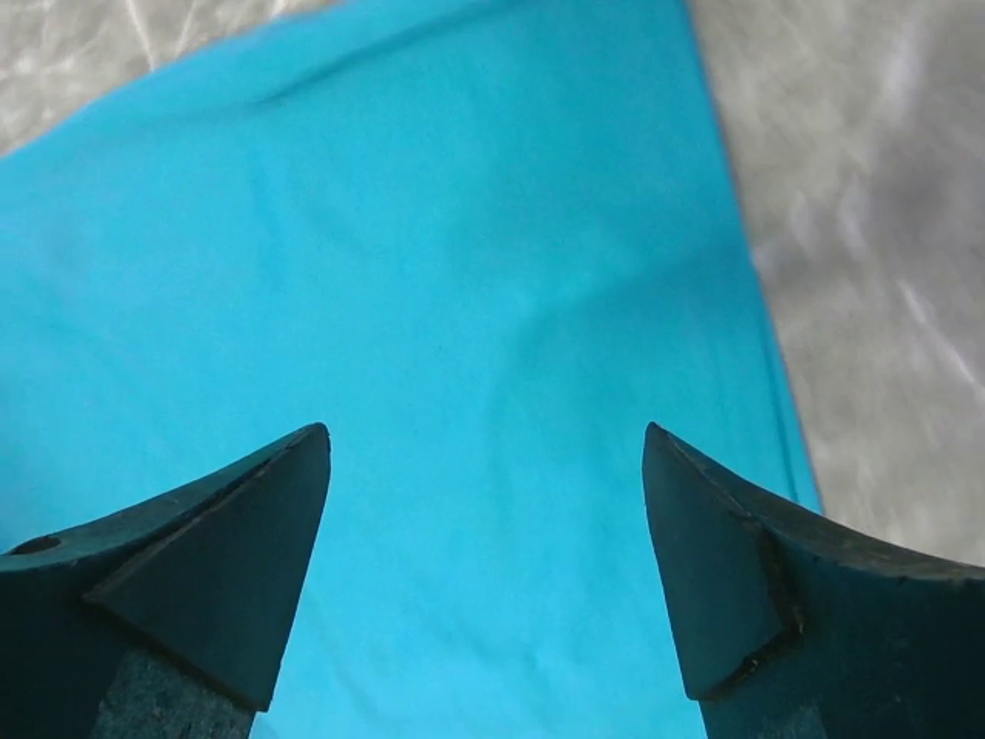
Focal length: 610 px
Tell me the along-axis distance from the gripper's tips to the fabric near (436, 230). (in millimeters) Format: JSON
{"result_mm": 96}
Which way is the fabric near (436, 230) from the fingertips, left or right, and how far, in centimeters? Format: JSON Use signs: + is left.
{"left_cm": 2.0}
